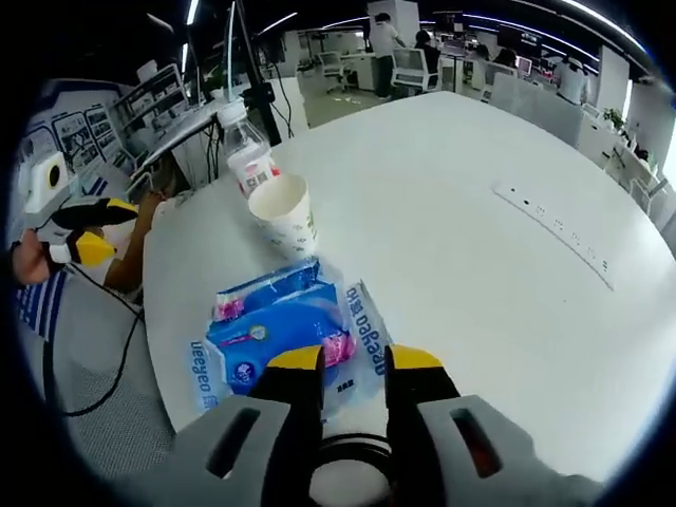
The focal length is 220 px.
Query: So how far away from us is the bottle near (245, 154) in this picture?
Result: 0.21 metres
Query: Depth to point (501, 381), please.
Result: 0.15 metres
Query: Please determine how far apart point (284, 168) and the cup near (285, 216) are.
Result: 0.25 metres
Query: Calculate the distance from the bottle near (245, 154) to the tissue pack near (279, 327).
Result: 0.18 metres
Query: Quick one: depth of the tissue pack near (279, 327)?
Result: 0.18 metres
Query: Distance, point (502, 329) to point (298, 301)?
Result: 0.21 metres
